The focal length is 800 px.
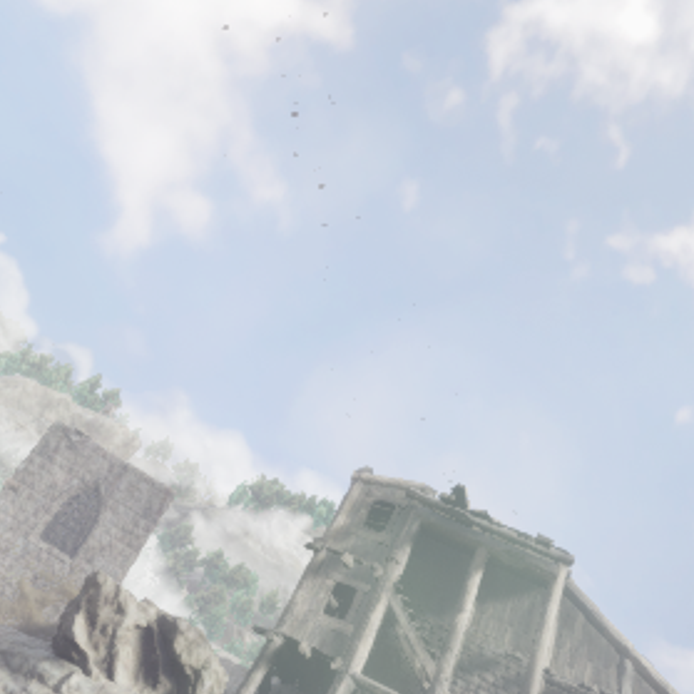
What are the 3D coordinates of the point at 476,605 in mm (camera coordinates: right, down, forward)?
(4076, 7925, 25685)

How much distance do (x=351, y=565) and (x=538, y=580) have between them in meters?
6.12

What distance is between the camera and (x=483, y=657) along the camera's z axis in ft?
81.5

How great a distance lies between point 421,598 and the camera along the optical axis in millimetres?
25947

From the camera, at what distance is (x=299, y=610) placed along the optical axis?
78.1 ft

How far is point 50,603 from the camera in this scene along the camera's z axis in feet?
104

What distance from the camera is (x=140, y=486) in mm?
34517

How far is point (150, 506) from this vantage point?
34.3 meters

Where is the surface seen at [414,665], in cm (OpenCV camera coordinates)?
(204, 928, 2461)

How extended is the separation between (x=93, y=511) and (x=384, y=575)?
1975 centimetres

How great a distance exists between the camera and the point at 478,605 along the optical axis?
2568 cm

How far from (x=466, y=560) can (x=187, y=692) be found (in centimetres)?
1075

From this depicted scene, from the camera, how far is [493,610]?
2558cm

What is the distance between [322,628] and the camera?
23.5m

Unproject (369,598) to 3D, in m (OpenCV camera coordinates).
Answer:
(0.70, 7.19, 24.03)

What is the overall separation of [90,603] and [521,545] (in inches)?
479

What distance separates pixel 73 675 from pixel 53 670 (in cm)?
50

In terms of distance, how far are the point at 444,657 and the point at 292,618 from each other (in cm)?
438
